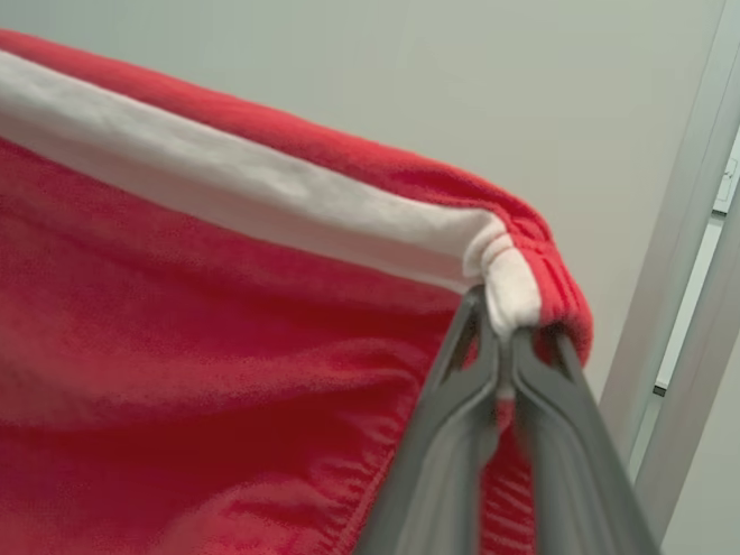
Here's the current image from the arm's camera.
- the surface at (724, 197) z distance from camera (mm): 347
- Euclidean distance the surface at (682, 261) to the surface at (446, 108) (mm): 222
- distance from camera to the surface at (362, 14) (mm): 482
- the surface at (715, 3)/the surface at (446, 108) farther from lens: surface at (446, 108)
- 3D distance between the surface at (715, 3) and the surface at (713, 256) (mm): 177
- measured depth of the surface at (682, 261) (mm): 363
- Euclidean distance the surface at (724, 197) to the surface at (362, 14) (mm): 334
